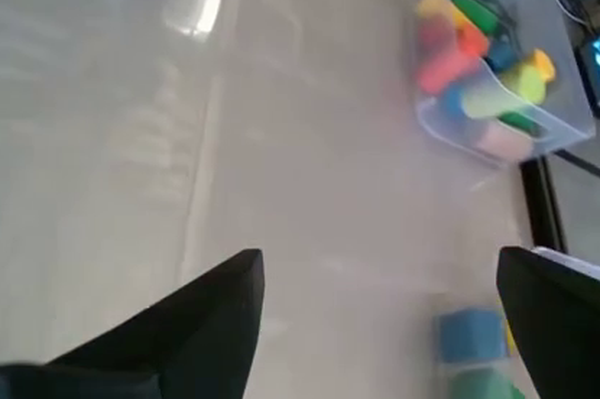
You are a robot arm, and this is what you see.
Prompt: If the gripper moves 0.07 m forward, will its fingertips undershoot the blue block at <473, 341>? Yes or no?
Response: Yes.

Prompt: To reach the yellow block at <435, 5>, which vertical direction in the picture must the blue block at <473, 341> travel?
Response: Up.

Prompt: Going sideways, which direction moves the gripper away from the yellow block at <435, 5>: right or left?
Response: Left.

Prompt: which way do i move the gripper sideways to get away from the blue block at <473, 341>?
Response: Left.

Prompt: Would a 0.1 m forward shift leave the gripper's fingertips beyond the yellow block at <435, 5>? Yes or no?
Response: No.

